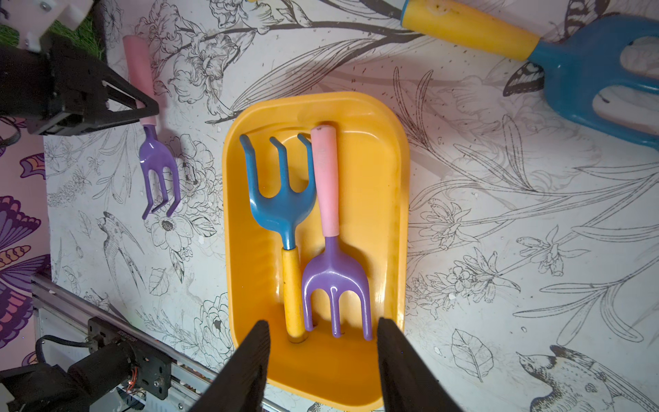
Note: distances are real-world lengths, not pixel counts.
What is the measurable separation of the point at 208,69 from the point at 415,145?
0.862ft

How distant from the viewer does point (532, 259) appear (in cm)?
19.6

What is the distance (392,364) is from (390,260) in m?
0.160

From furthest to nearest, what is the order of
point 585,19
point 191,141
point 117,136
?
point 117,136 → point 191,141 → point 585,19

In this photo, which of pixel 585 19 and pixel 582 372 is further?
pixel 582 372

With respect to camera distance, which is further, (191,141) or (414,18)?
(191,141)

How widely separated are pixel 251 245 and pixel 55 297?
551mm

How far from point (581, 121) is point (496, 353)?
0.631 feet

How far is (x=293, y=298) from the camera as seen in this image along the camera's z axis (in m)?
0.243

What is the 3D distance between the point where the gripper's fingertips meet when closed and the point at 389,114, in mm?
135

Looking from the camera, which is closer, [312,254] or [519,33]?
[519,33]

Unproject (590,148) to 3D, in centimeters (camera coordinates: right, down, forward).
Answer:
(20.5, -3.8, 17.7)

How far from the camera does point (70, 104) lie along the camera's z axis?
0.202 m

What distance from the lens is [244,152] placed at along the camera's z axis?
204 millimetres

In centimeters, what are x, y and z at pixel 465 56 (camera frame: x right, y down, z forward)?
(12.2, -11.6, 19.8)

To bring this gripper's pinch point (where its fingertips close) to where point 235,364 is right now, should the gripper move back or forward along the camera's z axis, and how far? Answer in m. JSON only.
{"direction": "back", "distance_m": 0.025}

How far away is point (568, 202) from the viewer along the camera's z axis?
18.4 cm

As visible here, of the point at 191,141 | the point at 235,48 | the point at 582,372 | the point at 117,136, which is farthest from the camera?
the point at 117,136

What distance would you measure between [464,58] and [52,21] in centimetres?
35.1

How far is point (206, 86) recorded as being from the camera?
29.3cm

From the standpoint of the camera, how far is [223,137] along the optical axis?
0.292 m

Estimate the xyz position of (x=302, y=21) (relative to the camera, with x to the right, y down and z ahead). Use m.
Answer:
(-0.022, -0.176, 0.242)

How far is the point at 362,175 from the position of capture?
0.768 ft

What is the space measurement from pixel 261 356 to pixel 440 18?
0.241 m

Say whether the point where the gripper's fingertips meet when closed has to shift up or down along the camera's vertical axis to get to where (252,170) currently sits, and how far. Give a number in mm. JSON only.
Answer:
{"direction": "up", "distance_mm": 76}

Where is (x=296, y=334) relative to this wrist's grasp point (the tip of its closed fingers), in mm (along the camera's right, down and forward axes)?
(-30, 82, 153)

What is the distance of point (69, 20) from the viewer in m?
0.204
